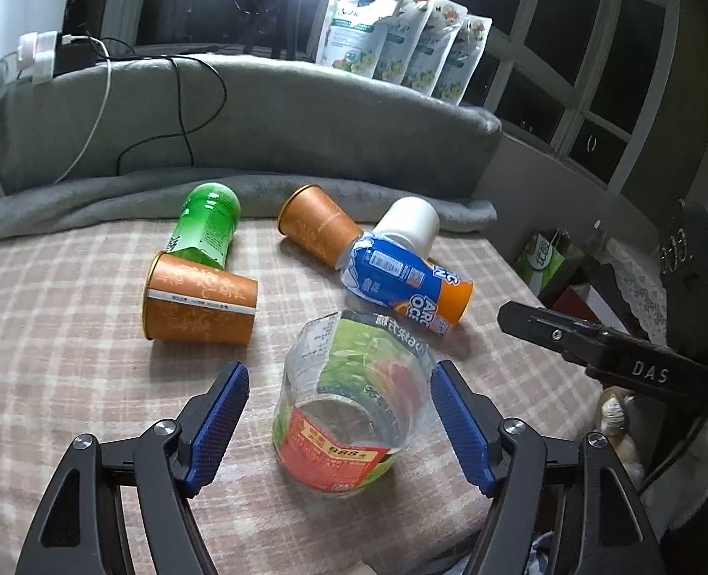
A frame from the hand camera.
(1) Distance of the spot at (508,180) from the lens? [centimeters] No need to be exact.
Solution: Approximately 54 cm.
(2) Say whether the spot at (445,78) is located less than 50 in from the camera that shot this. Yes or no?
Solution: Yes
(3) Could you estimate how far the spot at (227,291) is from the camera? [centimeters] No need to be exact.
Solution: It's 21 cm away.
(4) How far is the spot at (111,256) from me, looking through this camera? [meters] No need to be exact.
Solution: The camera is 0.26 m from the spot at (111,256).
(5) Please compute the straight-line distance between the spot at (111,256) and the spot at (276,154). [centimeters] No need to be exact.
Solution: Around 24 cm, point to point.
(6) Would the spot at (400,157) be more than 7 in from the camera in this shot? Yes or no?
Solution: Yes
